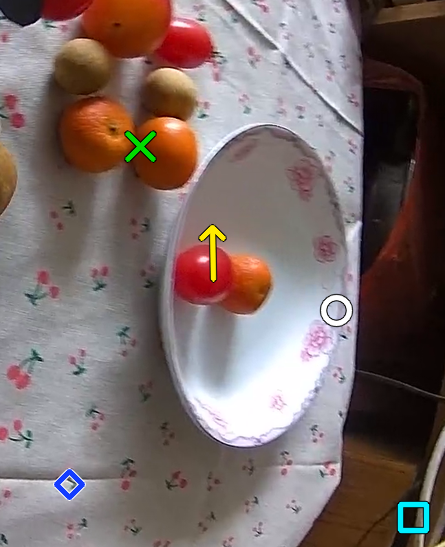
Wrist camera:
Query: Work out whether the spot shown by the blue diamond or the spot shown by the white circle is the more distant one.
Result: It's the spot shown by the white circle.
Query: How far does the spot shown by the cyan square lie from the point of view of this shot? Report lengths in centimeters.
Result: Depth: 34.0 cm.
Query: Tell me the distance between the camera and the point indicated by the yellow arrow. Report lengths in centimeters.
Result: I'd say 27.5 cm.
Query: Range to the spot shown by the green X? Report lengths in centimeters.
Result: Somewhere near 22.2 cm.
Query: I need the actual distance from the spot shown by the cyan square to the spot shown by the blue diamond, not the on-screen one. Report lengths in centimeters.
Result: Roughly 26.4 cm in a straight line.
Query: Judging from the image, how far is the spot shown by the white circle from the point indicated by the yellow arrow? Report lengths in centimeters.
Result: I'd say 12.3 cm.
